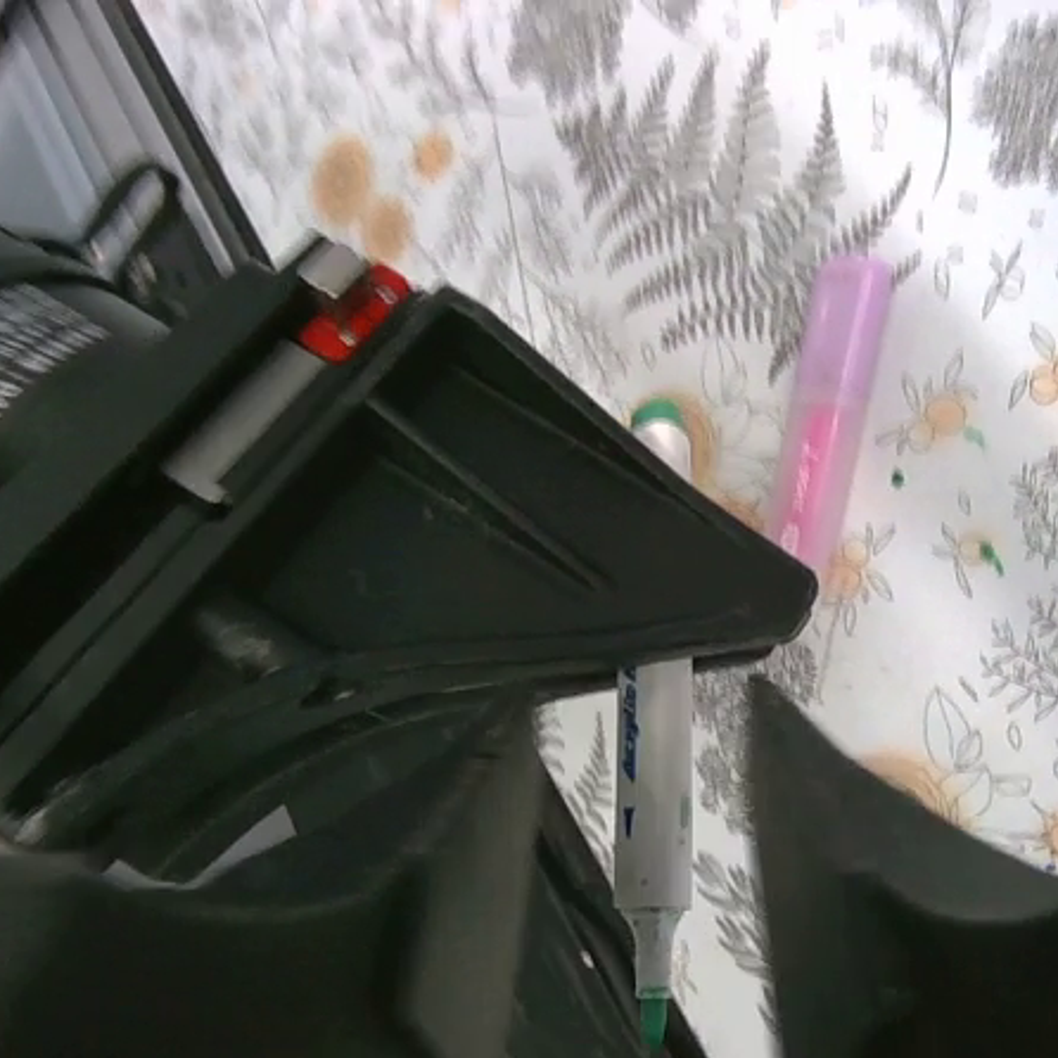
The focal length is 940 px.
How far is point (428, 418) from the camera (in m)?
0.15
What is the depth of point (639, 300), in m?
0.34
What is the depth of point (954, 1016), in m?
0.05
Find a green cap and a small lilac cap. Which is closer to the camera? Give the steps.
Green cap: at (658, 409), depth ~ 33.8 cm
Small lilac cap: at (848, 307), depth ~ 28.3 cm
Depths: 28.3 < 33.8
Answer: small lilac cap
